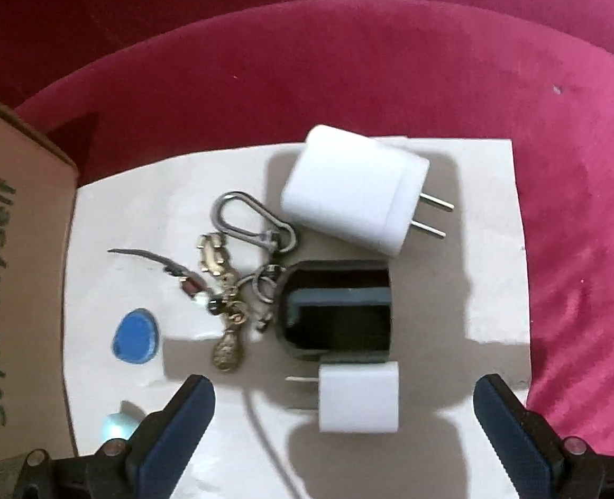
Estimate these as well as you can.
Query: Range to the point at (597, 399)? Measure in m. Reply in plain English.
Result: In camera coordinates, the point at (597, 399) has a depth of 0.107 m.
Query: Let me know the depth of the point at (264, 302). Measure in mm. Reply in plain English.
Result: The distance from the camera to the point at (264, 302) is 142 mm.
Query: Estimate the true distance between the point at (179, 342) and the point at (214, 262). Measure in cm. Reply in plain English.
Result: The actual distance between the point at (179, 342) and the point at (214, 262) is close to 4.3 cm.
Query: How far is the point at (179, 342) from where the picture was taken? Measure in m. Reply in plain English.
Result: The camera sees the point at (179, 342) at a depth of 0.145 m.
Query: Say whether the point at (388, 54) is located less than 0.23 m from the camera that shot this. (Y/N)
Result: Y
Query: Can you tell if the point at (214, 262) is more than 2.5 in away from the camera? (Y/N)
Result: Y
